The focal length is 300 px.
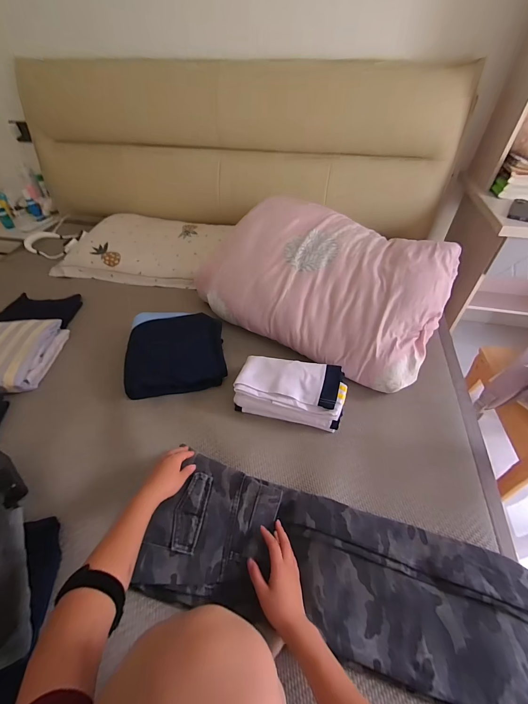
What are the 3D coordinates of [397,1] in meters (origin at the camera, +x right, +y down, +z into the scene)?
(0.604, -1.589, 1.361)

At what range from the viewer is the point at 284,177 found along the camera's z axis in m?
1.34

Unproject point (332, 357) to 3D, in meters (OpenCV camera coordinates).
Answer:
(0.178, 0.015, 0.785)

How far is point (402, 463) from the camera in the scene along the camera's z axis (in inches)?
26.22

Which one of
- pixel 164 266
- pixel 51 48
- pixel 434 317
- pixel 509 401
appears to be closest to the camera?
pixel 434 317

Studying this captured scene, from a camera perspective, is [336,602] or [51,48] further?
[51,48]

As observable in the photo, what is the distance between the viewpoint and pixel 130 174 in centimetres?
179.5

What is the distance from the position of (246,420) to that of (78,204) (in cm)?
172.1

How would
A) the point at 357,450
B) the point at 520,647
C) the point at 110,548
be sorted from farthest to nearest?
the point at 357,450 → the point at 520,647 → the point at 110,548

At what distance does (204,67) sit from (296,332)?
1.66 meters

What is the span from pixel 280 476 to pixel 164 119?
1981 mm

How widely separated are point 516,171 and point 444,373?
2.544 feet

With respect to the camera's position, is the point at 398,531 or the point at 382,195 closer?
the point at 398,531

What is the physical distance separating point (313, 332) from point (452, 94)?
42.10 inches

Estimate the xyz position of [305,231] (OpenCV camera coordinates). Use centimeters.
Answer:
(12.8, -37.0, 92.0)

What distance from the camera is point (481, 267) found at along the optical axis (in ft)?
3.39

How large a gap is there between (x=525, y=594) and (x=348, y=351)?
52.9 cm

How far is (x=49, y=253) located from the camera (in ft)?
4.35

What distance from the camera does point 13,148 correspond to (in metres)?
1.60

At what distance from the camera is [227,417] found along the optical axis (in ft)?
2.48

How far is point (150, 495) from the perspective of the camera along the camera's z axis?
490 millimetres

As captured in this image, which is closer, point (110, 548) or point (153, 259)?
point (110, 548)

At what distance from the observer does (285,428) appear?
0.73 m
